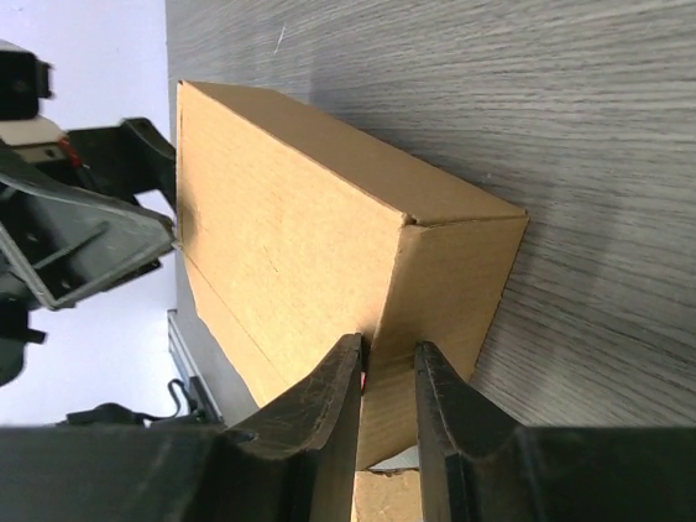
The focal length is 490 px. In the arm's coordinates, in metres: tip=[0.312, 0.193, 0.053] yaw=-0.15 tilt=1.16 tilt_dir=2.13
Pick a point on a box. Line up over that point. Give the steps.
Box: pixel (319, 233)
Going straight down, the gripper lands at: (466, 334)
Gap right in the picture ≈ -0.015 m
Gap up in the picture ≈ 0.034 m
Picture right, in the arm's axes = (cos(yaw), sin(yaw)) = (cos(-0.15), sin(-0.15)) = (0.989, -0.149)
Picture up, in the arm's axes = (-sin(yaw), cos(yaw)) = (0.149, 0.989)
Move = gap right × picture right + gap up × picture up = -0.015 × (0.989, -0.149) + 0.034 × (0.149, 0.989) = (-0.010, 0.036) m
Goal = tip + move = (0.312, 0.193) + (-0.010, 0.036) = (0.302, 0.229) m
Length of the move = √((-0.010)² + 0.036²) = 0.037 m
Lined up before the move (within 0.02 m)? 0.037 ≥ 0.02, so no
